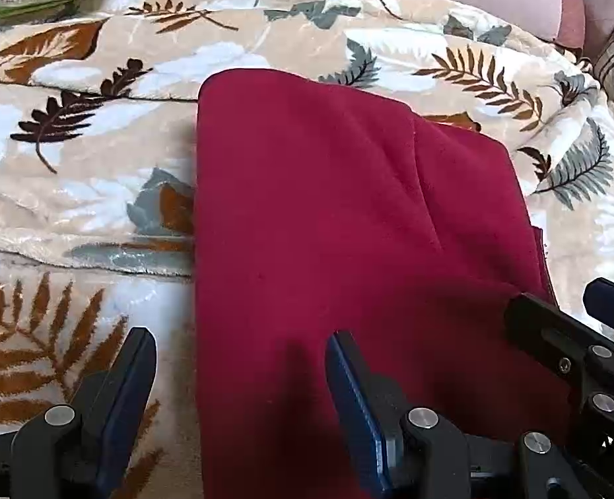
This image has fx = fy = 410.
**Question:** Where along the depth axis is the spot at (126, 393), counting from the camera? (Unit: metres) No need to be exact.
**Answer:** 0.08

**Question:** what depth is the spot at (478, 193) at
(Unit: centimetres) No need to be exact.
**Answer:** 20

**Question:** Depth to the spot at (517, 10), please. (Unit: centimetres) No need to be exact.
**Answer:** 50

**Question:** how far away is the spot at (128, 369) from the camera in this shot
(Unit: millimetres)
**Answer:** 92

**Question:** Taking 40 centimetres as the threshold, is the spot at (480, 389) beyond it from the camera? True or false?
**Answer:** False

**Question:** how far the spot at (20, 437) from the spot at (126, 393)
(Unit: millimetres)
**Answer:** 29

